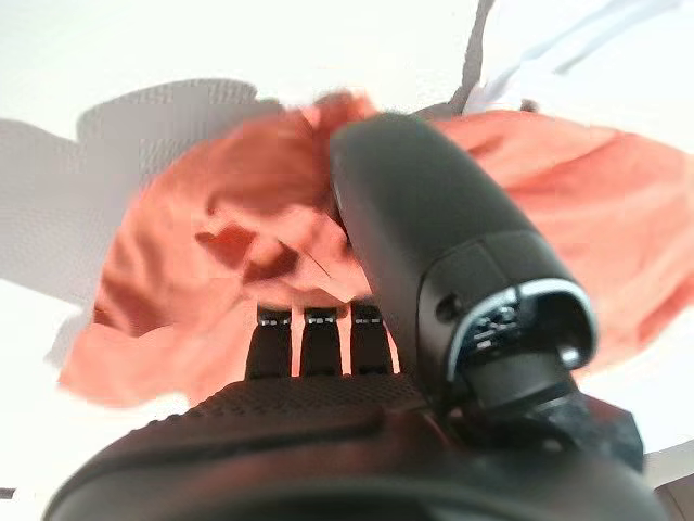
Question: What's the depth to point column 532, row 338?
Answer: 5.6 centimeters

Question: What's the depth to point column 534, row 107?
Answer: 13.6 centimeters

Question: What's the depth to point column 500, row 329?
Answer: 5.5 centimeters

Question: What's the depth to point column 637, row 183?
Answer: 15.0 centimeters

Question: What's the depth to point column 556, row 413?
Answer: 5.0 centimeters

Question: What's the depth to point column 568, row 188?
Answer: 14.4 centimeters

